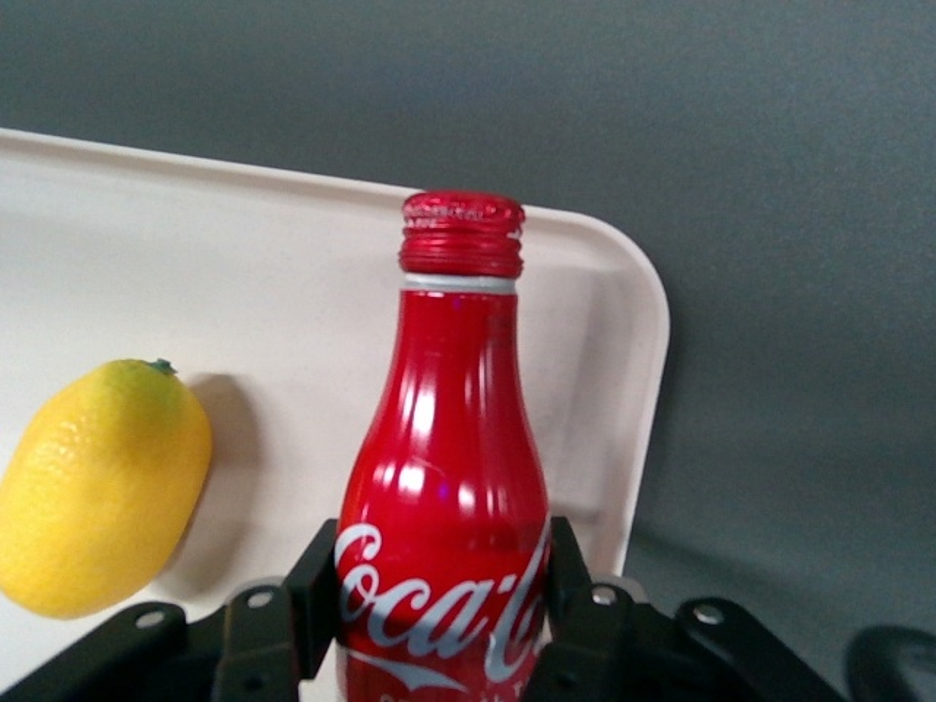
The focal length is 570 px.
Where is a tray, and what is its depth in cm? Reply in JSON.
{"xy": [252, 277], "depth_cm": 20.3}
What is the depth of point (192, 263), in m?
0.207
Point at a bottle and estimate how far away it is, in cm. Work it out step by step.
Pixel: (443, 522)
Edge pixels: (361, 446), (534, 446)
Size in pixels = 534 − 361 = 173 px
Real size ≈ 3.6 cm
Distance from the camera = focal length × real size ÷ size in pixels = 570 × 3.6 ÷ 173 = 11.9 cm
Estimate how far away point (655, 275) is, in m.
0.169
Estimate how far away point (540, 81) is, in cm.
18.8
